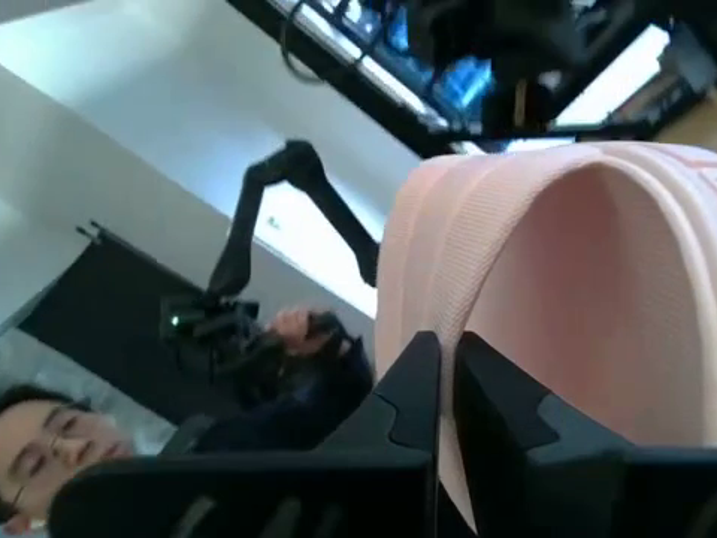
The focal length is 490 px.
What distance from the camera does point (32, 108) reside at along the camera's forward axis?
298.6cm

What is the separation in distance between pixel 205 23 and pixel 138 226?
4.792ft

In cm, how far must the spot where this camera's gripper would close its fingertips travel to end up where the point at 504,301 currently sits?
6.0

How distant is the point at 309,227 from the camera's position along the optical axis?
11.807 feet

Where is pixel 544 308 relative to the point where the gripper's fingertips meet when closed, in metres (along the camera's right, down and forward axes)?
(0.039, -0.006, 0.044)

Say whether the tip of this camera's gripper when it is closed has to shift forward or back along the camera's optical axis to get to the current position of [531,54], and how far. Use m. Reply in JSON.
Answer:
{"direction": "forward", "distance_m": 0.264}

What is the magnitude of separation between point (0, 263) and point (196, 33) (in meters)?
1.902

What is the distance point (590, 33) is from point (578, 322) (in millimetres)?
992

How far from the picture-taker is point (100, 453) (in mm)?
790

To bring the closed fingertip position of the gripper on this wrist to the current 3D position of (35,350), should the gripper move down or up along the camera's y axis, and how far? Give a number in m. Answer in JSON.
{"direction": "down", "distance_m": 0.316}

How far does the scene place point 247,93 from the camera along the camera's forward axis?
3.579 meters

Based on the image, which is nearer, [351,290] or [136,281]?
[136,281]

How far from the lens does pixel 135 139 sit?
122.64 inches

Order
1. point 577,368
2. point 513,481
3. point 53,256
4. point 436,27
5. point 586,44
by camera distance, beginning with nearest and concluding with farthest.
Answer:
1. point 513,481
2. point 577,368
3. point 436,27
4. point 586,44
5. point 53,256

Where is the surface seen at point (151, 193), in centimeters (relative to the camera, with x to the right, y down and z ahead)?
(-127.7, -46.9, 314.7)

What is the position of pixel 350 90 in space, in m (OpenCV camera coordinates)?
(-0.010, -0.265, 0.726)

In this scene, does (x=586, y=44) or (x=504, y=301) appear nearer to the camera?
(x=504, y=301)

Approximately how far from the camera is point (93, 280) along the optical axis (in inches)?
85.91

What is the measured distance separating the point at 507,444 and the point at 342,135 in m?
3.688

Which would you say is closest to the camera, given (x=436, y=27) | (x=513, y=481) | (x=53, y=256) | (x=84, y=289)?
(x=513, y=481)

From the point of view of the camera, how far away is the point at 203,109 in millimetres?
3448

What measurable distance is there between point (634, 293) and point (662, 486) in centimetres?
9.9

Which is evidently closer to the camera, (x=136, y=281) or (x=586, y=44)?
(x=586, y=44)

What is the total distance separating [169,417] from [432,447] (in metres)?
2.256

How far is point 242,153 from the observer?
346.2cm

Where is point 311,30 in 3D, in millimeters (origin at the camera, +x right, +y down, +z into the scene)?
(-65, -336, 693)

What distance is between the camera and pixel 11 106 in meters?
2.988
